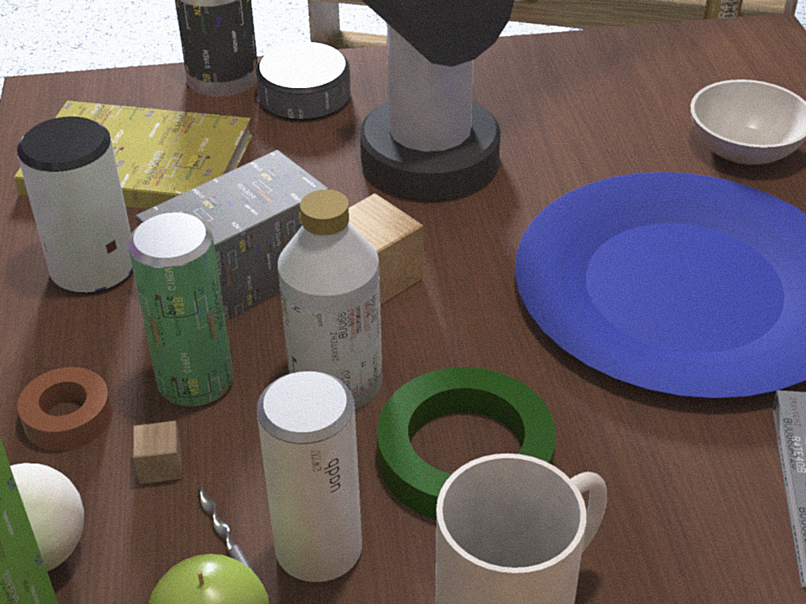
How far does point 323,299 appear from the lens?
2.516ft

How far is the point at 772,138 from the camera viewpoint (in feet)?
3.498

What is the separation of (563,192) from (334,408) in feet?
1.399

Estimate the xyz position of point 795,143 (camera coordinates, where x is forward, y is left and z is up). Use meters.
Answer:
(1.008, -0.324, 0.131)

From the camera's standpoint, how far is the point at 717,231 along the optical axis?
97.2cm

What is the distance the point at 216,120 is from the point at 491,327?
337 millimetres

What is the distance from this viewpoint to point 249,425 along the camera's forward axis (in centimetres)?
82.9

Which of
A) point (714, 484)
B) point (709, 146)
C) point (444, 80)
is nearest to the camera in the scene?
point (714, 484)

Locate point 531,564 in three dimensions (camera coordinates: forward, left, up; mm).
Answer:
(722, -76, -156)

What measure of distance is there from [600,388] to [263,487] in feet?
0.800

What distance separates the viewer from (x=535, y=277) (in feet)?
3.016

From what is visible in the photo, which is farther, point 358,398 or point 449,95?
point 449,95

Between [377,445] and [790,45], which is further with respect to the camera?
[790,45]

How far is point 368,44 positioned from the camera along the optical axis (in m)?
2.122

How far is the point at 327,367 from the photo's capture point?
80.7cm

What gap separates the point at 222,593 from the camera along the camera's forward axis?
0.657 metres

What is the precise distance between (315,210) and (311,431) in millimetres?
164

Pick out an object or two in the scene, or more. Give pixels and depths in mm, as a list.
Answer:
- can [182,308]: 777 mm
